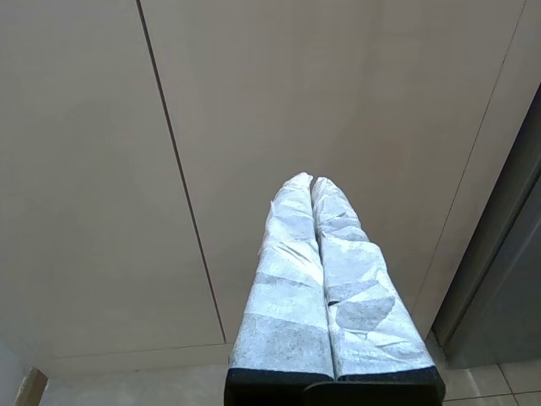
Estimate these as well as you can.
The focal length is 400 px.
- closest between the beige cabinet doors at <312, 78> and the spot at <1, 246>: The beige cabinet doors at <312, 78>.
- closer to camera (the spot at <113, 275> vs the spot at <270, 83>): The spot at <270, 83>.
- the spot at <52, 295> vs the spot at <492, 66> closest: The spot at <492, 66>.
